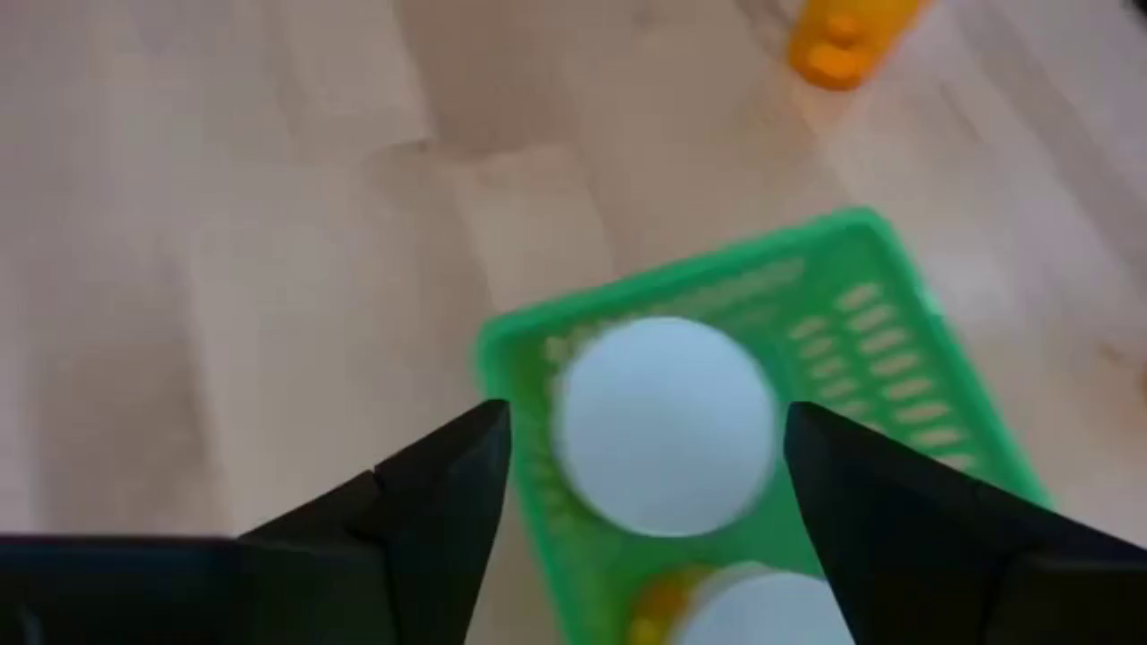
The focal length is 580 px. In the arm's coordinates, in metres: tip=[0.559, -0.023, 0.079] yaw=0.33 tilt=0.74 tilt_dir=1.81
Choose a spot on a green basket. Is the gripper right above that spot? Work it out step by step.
Green basket: at (810, 292)
Going straight down, the gripper lands at: (626, 437)
Gap right in the image ≈ 0.065 m
Gap up in the image ≈ 0.053 m
Image right, in the arm's axes = (cos(yaw), sin(yaw)) = (cos(0.33), sin(0.33)) = (0.946, 0.324)
Image up, in the arm's axes = (-sin(yaw), cos(yaw)) = (-0.324, 0.946)
Move = gap right · image right + gap up · image up = 0.065 · (0.946, 0.324) + 0.053 · (-0.324, 0.946) = (0.044, 0.071) m
Goal = tip + move = (0.559, -0.023) + (0.044, 0.071) = (0.603, 0.048) m
Distance to move = √(0.044² + 0.071²) = 0.084 m
Lined up (within 0.02 m)? 0.084 ≥ 0.02, so no
